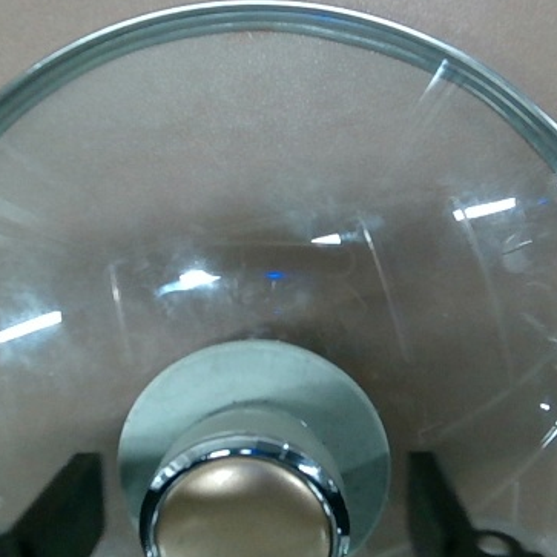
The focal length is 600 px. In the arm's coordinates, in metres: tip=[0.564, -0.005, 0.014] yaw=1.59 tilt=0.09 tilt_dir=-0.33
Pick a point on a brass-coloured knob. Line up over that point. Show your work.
Brass-coloured knob: at (243, 533)
Going straight down, the gripper lands at: (255, 472)
Offset right in the image ≈ 0.002 m
Offset up in the image ≈ 0.012 m, after correcting for the viewing angle (in raw pixels, the point is below the landing spot)
Image right, in the arm's axes = (cos(yaw), sin(yaw)) = (cos(1.59), sin(1.59)) = (-0.019, 1.000)
Image up, in the arm's axes = (-sin(yaw), cos(yaw)) = (-1.000, -0.019)
Move = offset right * image right + offset up * image up = 0.002 * (-0.019, 1.000) + 0.012 * (-1.000, -0.019) = (-0.012, 0.002) m
Target = tip + move = (0.564, -0.005) + (-0.012, 0.002) = (0.552, -0.003) m
Distance to move = sqrt((-0.012)^2 + 0.002^2) = 0.012 m
Lined up to begin with (within 0.02 m)? 0.012 < 0.02, so yes
